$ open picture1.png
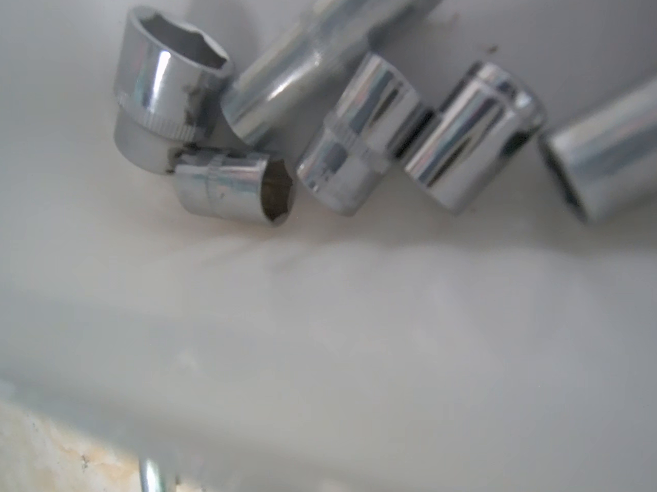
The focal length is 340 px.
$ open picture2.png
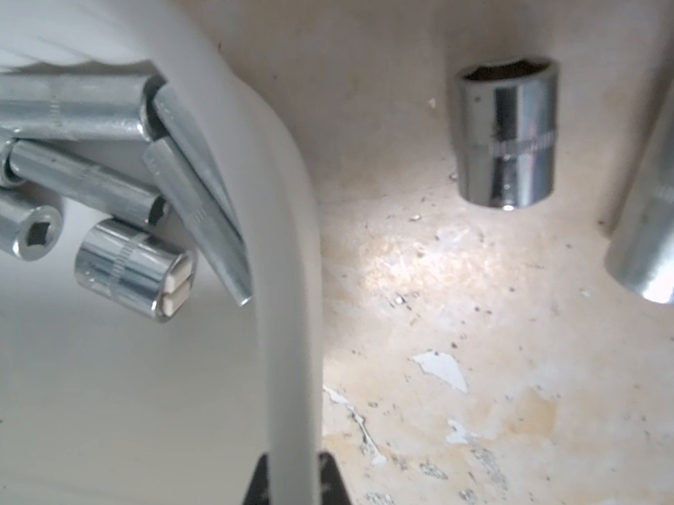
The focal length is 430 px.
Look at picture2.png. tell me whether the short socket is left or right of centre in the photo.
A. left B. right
B
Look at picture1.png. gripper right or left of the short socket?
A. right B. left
A
